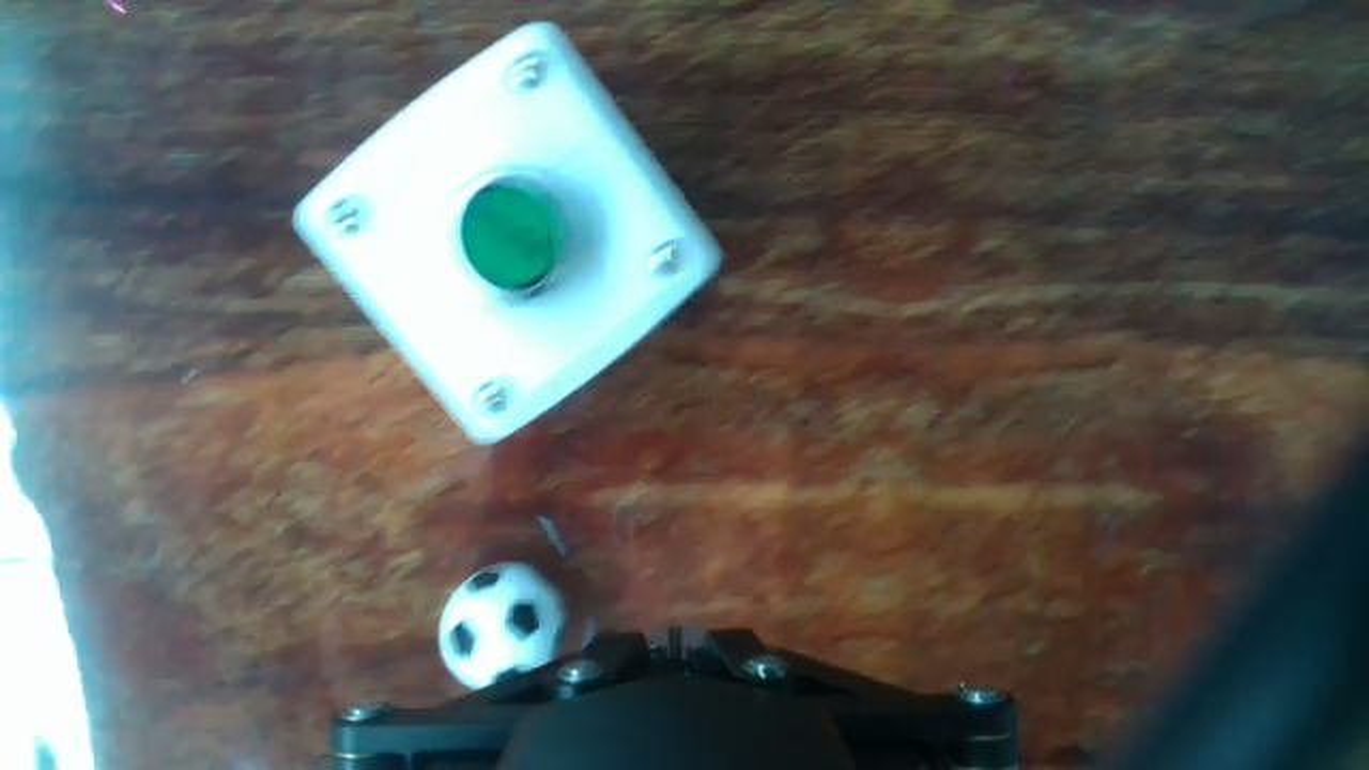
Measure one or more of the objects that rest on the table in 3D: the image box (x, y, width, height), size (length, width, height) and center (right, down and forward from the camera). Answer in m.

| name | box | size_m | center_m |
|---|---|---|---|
| small soccer ball | [439, 563, 126, 126] | [0.036, 0.028, 0.040] | [-0.055, 0.067, 0.290] |

